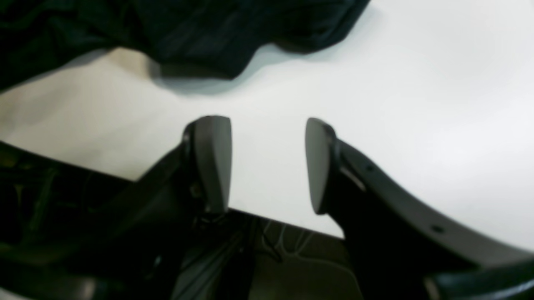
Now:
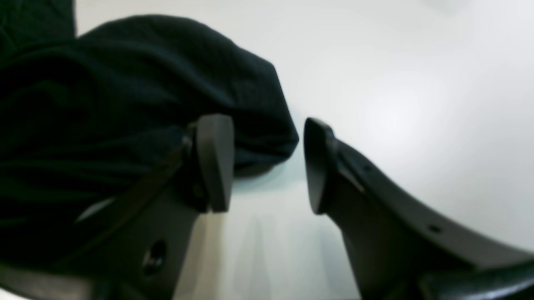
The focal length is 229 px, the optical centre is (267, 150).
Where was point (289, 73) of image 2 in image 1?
[432, 36]
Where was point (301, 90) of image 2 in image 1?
[440, 55]
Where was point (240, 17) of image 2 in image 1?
out of view
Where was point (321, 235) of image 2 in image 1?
[426, 195]
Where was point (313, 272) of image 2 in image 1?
hidden
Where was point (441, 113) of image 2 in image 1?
out of view
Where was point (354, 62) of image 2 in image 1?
[503, 42]
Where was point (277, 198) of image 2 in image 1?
[391, 149]
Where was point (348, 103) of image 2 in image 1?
[487, 80]
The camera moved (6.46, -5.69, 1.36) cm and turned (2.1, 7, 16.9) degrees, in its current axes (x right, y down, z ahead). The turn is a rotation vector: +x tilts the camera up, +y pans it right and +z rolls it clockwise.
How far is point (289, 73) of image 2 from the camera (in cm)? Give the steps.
Same point in image 1: (432, 36)
Lens distortion: small
Corrected for the turn = (432, 36) rotated by (-2.1, -7, -16.9) degrees = (356, 18)
Shift in x = 356 - 289 = 67 px
Pixels from centre = 356 - 267 = 89 px
Depth = (focal length * move right - pixels from centre * move ahead) / shift = (229 * 6.46 - 89 * 1.36) / 67 = (1479.34 - 121.04) / 67 = 1358.3 / 67 = 20.3 cm
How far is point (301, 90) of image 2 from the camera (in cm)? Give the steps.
Same point in image 1: (440, 55)
Lens distortion: small
Corrected for the turn = (440, 55) rotated by (-2.1, -7, -16.9) degrees = (368, 33)
Shift in x = 368 - 301 = 67 px
Pixels from centre = 368 - 267 = 101 px
Depth = (focal length * move right - pixels from centre * move ahead) / shift = (229 * 6.46 - 101 * 1.36) / 67 = (1479.34 - 137.36) / 67 = 1341.98 / 67 = 20.0 cm
